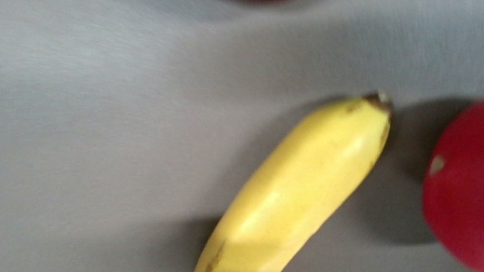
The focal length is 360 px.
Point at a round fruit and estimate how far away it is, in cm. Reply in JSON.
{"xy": [471, 183], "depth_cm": 12.9}
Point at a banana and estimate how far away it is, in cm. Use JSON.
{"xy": [329, 153], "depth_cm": 14.7}
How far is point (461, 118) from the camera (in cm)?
14.8
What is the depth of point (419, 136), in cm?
17.5
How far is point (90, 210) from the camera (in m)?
0.195
